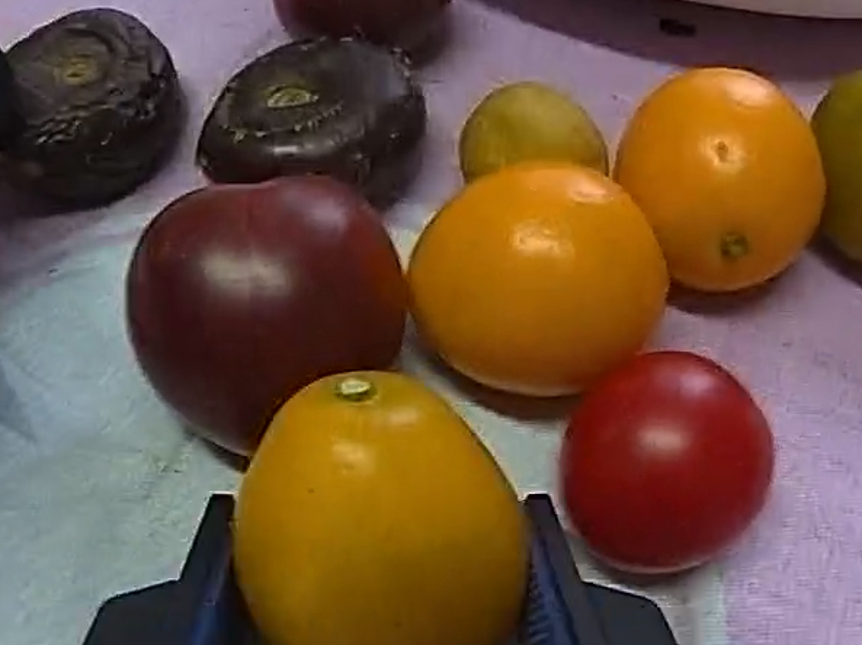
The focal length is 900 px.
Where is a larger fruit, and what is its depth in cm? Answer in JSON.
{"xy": [374, 528], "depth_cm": 9.3}
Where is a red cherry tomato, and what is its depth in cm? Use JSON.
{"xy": [665, 449], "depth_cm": 10.9}
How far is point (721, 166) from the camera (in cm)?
13.4
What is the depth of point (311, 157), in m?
0.152
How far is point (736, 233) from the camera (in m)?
0.134
